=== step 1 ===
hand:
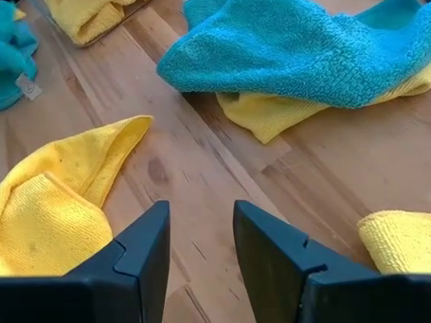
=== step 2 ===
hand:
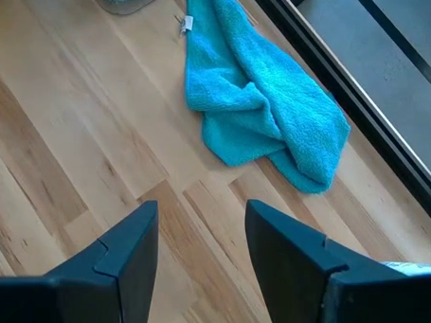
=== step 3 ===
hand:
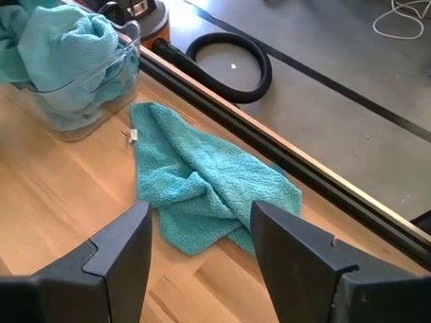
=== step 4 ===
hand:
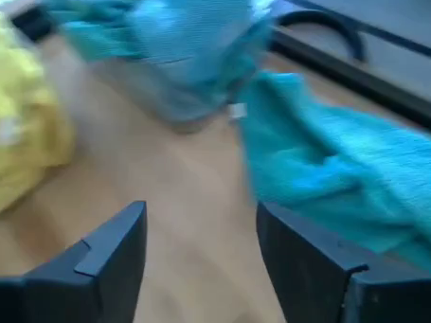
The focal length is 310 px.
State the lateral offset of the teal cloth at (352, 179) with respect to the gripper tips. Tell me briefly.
Roughly 12 cm to the right for the teal cloth at (352, 179).
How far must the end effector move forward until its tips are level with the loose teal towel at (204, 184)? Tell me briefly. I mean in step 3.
About 22 cm, forward only.
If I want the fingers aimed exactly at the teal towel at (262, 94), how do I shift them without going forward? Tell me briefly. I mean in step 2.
Slide 8 cm to the right and 1 cm up.
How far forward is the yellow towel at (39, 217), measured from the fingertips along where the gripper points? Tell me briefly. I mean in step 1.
About 13 cm.
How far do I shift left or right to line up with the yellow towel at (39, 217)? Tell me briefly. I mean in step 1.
My estimate is 13 cm to the left.
